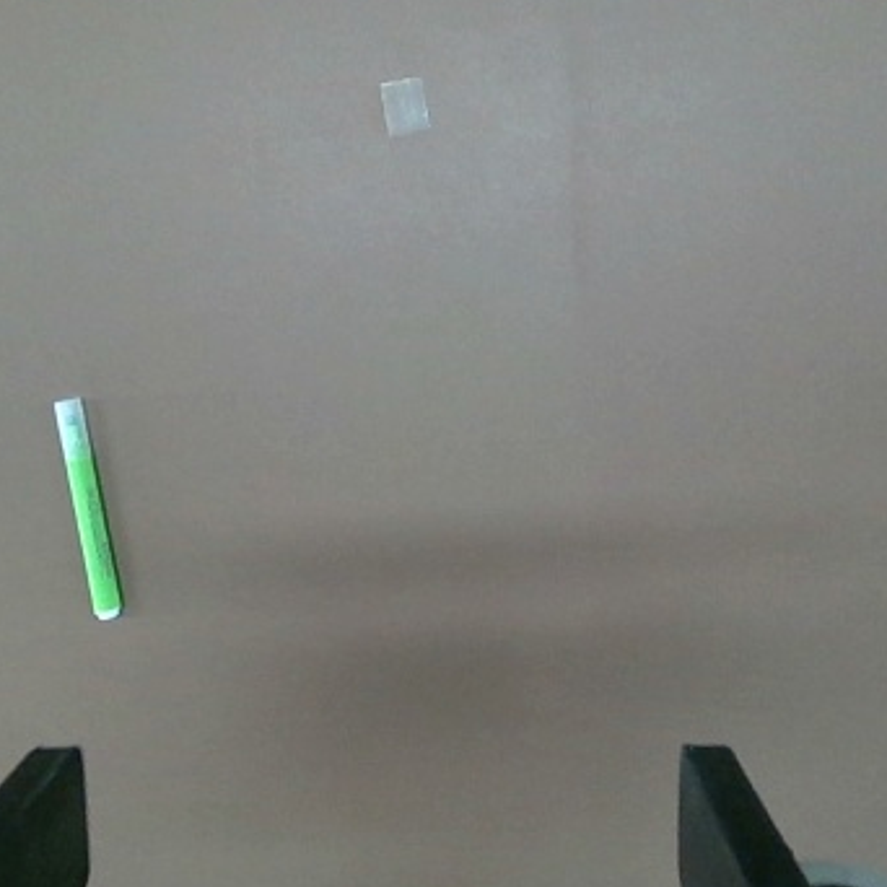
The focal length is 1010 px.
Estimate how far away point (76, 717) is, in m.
0.609
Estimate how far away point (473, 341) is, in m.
0.576
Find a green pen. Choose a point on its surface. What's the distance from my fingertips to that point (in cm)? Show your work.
Where the fingertips would meet: at (385, 767), depth ~ 16.4 cm
Green pen: at (68, 413), depth ~ 59.0 cm
Forward = object depth - fingertip depth = 59.0 - 16.4 = 42.6 cm
Right of the fingertips ~ -21.3 cm
Down from the fingertips ~ -4.7 cm
Distance = sqrt(forward**2 + right**2 + down**2) = sqrt(42.6**2 + (-21.3)**2 + (-4.7)**2) = 47.9 cm
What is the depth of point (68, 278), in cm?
58.6
